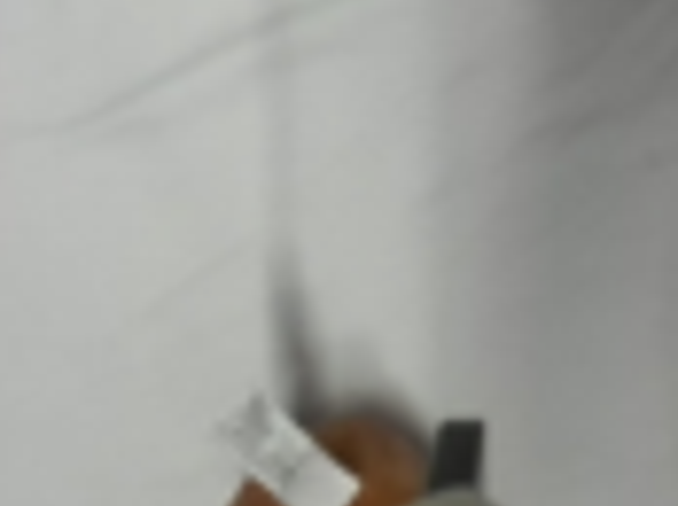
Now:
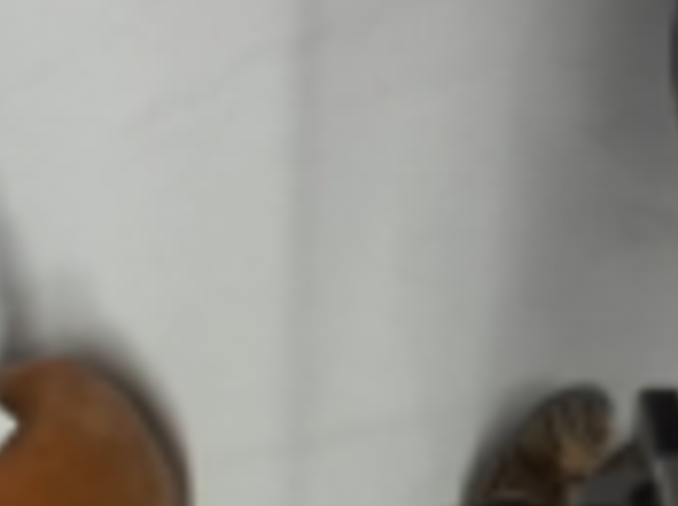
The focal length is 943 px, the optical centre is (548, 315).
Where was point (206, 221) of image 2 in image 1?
[486, 287]
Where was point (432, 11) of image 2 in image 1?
out of view
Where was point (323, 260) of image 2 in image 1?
[591, 318]
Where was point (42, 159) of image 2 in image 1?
[340, 238]
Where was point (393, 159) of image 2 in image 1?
[660, 225]
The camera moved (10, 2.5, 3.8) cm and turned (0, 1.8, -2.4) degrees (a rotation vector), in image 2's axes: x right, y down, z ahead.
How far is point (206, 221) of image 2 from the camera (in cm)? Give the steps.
Same point in image 1: (486, 287)
Lens distortion: small
Without the rotation = (486, 287) rotated by (0, -1.8, 2.4) degrees = (457, 284)
Parallax in x = 457 − 206 = 251 px
Pixels from centre = 457 − 548 = -91 px
Depth = (focal length × move right − pixels from centre × move ahead) / parallax = (943 × 10 − (-91) × 3.8) / 251 = (9430 − (-345.8)) / 251 = 9775.8 / 251 = 38.9 cm
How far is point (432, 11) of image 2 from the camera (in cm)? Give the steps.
Same point in image 1: out of view, so can't triangulate
Estimated depth ≈ 36.0 cm
